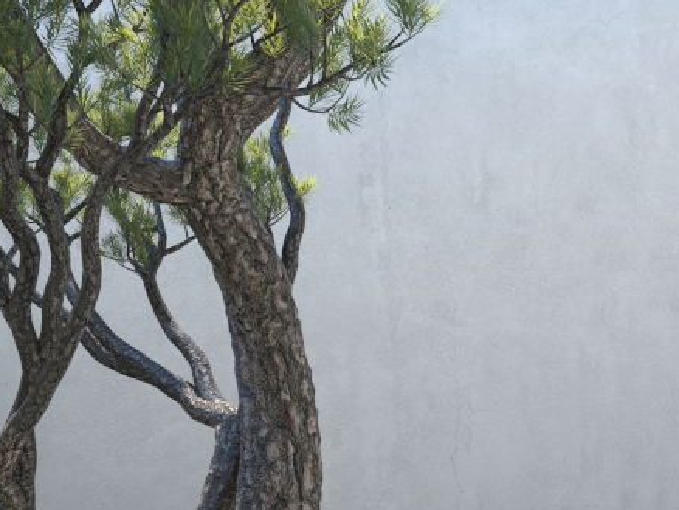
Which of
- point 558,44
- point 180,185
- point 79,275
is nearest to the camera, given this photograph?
point 180,185

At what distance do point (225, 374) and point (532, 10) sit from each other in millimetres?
1823

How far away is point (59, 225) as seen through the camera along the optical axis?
1704 mm

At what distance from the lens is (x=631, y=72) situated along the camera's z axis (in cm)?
539

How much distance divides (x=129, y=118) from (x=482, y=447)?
287 centimetres

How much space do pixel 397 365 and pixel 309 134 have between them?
0.94m

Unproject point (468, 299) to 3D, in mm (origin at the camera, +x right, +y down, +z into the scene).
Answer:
(494, 173, 5263)

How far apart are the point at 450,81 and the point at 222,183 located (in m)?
3.18

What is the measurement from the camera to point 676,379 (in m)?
5.41

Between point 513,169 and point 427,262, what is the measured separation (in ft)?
1.62

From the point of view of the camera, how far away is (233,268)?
7.31ft

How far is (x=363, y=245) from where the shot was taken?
5.19 metres

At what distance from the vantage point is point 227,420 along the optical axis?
2.35 meters

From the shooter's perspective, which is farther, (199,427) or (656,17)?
(656,17)

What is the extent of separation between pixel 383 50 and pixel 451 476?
13.2 ft

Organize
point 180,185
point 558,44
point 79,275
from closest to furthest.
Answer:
point 180,185 → point 79,275 → point 558,44

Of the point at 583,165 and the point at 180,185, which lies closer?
the point at 180,185

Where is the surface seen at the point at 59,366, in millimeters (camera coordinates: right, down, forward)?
(-344, 137, 1671)

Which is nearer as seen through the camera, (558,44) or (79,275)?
(79,275)

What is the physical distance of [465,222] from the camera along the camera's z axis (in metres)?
5.27

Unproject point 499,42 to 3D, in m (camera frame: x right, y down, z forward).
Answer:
(0.61, -0.81, 5.30)

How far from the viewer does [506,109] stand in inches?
209

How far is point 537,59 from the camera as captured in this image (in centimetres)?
532
